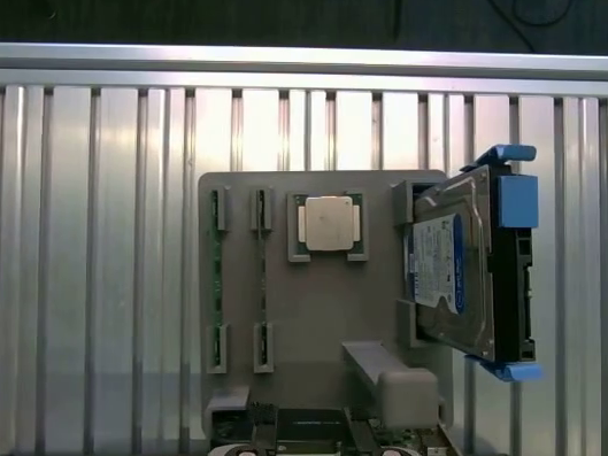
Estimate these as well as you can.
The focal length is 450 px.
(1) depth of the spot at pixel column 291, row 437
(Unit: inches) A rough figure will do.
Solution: 12 in
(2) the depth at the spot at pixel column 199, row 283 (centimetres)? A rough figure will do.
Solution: 37 cm
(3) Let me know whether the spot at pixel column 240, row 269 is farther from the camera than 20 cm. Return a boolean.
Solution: True
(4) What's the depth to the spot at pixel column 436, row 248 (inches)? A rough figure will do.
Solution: 12 in
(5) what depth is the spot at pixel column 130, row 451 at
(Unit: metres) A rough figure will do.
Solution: 0.35 m
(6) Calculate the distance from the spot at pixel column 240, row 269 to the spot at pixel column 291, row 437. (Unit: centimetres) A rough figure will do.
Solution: 14 cm
